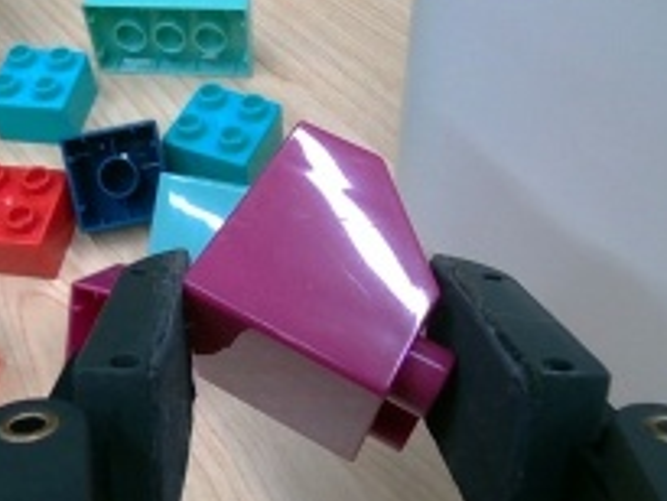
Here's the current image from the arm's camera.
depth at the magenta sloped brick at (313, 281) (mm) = 96
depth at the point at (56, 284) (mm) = 223
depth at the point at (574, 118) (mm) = 139
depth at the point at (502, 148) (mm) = 162
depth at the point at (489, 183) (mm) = 173
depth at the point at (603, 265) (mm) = 152
